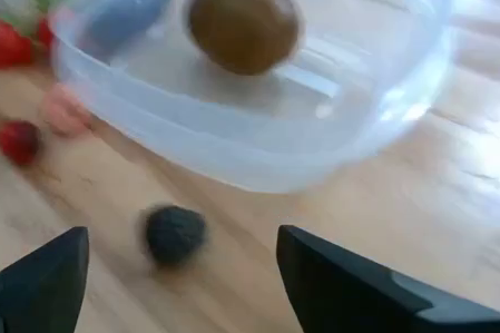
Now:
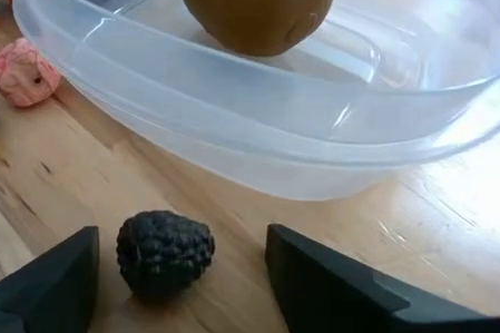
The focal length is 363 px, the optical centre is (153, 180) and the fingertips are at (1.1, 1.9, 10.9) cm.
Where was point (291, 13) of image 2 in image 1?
[270, 39]
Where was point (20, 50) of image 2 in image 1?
[58, 92]
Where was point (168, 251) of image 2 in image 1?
[176, 232]
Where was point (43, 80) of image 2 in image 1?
[80, 115]
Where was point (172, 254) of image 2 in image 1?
[178, 234]
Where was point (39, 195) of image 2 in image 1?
[83, 201]
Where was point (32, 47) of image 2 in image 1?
[66, 89]
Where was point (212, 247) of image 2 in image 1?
[207, 230]
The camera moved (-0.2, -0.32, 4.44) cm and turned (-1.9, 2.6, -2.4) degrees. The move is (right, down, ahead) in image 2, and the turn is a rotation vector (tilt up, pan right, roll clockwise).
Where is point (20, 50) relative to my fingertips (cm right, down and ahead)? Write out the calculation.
In image 1: (58, 92)
Lens distortion: small
With the camera's turn undone = (58, 92) rotated by (1.9, -2.6, 2.4) degrees = (43, 74)
Parallax in y = 74 − 50 = 24 px
Pixels from centre = 74 − 180 = -106 px
Depth = (focal length × move down − pixels from centre × move ahead) ÷ parallax = (363 × (-0.32) − (-106) × 4.44) ÷ 24 = (-116.16 − (-470.64)) ÷ 24 = 354.48 ÷ 24 = 14.8 cm
Right of the camera = (x − centre x) × depth ÷ focal length = (20 − 153) × 14.8 ÷ 363 = -5.4 cm
Down from the camera = (y − centre y) × depth ÷ focal length = (50 − 180) × 14.8 ÷ 363 = -5.3 cm
Offset = (right, down, depth) − fingertips = (-5.4, -5.3, 14.8) − (1.1, 1.9, 10.9) = (-6.5, -7.2, 3.9) cm
If I closed now, would that point be between the fingertips? no
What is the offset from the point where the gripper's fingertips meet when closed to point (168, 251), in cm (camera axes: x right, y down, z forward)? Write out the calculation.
In image 1: (176, 232)
Lens distortion: small
With the camera's turn undone = (176, 232) rotated by (1.9, -2.6, 2.4) degrees = (158, 220)
Parallax in y = 220 − 251 = -31 px
Pixels from centre = 220 − 180 = 40 px
Depth = (focal length × move down − pixels from centre × move ahead) ÷ parallax = (363 × (-0.32) − 40 × 4.44) ÷ (-31) = (-116.16 − 177.6) ÷ (-31) = -293.76 ÷ (-31) = 9.5 cm
Right of the camera = (x − centre x) × depth ÷ focal length = (168 − 153) × 9.5 ÷ 363 = 0.4 cm
Down from the camera = (y − centre y) × depth ÷ focal length = (251 − 180) × 9.5 ÷ 363 = 1.9 cm
Offset = (right, down, depth) − fingertips = (0.4, 1.9, 9.5) − (1.1, 1.9, 10.9) = (-0.7, 0.0, -1.4) cm
If I closed now, would that point be between the fingertips? yes
